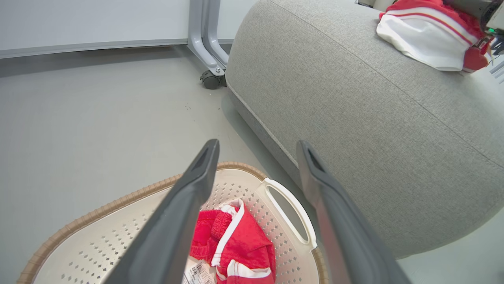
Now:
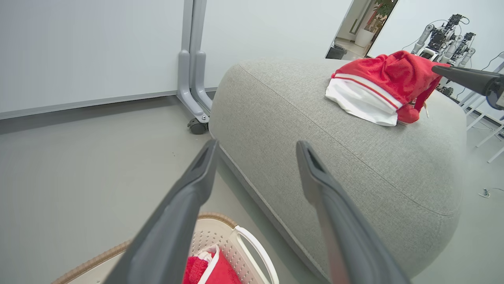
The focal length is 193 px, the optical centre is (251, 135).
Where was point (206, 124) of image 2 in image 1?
[221, 77]
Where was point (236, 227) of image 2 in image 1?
[266, 179]
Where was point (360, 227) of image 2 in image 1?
on the gripper
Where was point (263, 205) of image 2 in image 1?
[287, 162]
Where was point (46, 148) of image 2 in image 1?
[47, 95]
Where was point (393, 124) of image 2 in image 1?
[459, 68]
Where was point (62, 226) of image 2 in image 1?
[70, 176]
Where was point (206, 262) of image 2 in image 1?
[230, 215]
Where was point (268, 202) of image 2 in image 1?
[295, 158]
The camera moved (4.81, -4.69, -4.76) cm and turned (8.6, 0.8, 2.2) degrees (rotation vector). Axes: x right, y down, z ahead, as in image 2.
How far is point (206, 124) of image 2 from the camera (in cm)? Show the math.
Same point in image 1: (221, 77)
Lens distortion: small
Without the rotation = (221, 77) rotated by (-8.6, -0.8, -2.2) degrees = (218, 109)
Shift in y = 109 - 124 = -15 px
Pixels from centre = 109 - 135 = -26 px
Depth = (focal length * move down - pixels from centre * move ahead) / shift = (193 * (-4.69) - (-26) * (-4.76)) / (-15) = (-905.17 - 123.76) / (-15) = -1028.93 / (-15) = 68.6 cm
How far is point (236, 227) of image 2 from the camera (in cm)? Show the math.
Same point in image 1: (266, 179)
Lens distortion: small
Without the rotation = (266, 179) rotated by (-8.6, -0.8, -2.2) degrees = (266, 210)
Shift in x = 266 - 236 = 30 px
Pixels from centre = 266 - 251 = 15 px
Depth = (focal length * move right - pixels from centre * move ahead) / shift = (193 * 4.81 - 15 * (-4.76)) / 30 = (928.33 - (-71.4)) / 30 = 999.73 / 30 = 33.3 cm
